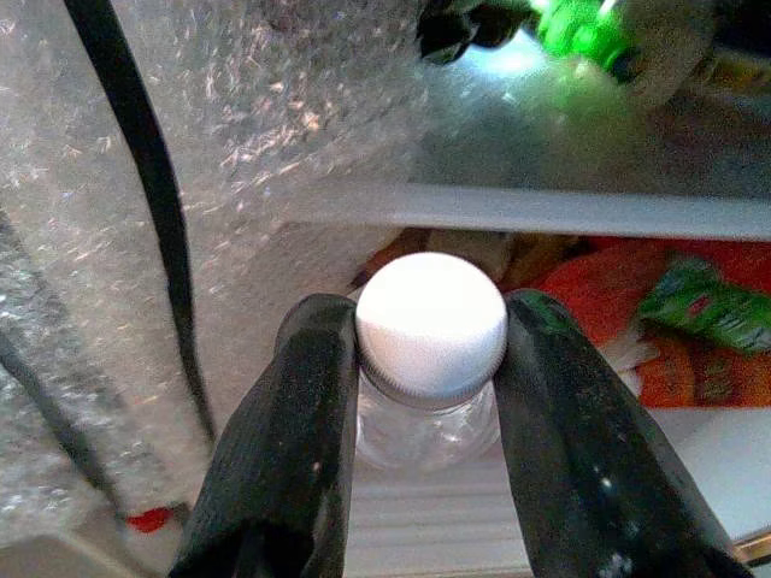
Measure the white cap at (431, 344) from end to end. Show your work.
Physical size ≈ 2.9 cm
Edge pixels: (431, 253), (431, 408)
Size in the image = 408 - 253 = 155 px
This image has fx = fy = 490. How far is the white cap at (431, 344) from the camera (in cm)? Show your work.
Depth = focal length · physical size / size in the image = 490 · 2.9 / 155 = 9.2 cm
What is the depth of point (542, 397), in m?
0.07
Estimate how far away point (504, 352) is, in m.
0.09
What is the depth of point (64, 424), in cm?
19.6
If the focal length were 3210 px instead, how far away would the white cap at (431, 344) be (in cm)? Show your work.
Depth = focal length · physical size / size in the image = 3210 · 2.9 / 155 = 60.1 cm
